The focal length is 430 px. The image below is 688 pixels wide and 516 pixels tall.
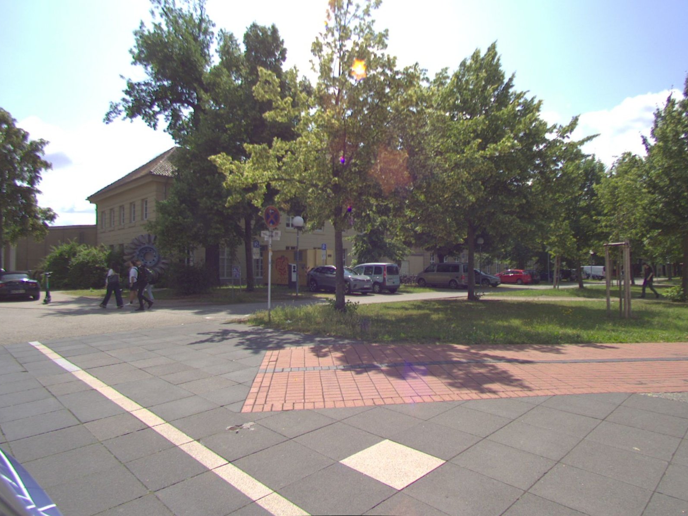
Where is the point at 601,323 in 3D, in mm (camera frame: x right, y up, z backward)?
(6419, -1578, -10566)

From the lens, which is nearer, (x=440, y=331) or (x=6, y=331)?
(x=440, y=331)

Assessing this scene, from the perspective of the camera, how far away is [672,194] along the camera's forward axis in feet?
52.9

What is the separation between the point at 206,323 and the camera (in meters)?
11.3

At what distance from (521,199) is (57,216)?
961 inches

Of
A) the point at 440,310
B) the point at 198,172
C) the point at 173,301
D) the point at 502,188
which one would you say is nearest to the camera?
the point at 440,310

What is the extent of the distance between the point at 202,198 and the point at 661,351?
18.6 m

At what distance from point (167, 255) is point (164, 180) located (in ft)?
42.5

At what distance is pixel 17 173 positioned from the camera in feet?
74.1

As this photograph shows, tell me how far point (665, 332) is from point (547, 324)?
91.9 inches

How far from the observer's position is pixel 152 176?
3005cm

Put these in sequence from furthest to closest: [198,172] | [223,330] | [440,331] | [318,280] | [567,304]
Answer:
[318,280]
[198,172]
[567,304]
[223,330]
[440,331]

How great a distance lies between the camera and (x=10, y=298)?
19.0m

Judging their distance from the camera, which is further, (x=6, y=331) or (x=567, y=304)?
(x=567, y=304)

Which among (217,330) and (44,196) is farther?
(44,196)

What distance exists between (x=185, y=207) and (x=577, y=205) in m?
21.4

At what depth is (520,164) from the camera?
13648mm

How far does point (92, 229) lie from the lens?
40.9 metres

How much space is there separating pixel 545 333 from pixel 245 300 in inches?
533

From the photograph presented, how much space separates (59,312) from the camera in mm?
15403

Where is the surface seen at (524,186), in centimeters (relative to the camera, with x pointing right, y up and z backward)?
(607, 234, -1426)

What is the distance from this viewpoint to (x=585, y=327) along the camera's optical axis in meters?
9.76

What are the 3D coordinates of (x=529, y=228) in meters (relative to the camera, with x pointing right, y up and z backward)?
(5.54, 0.86, -12.69)
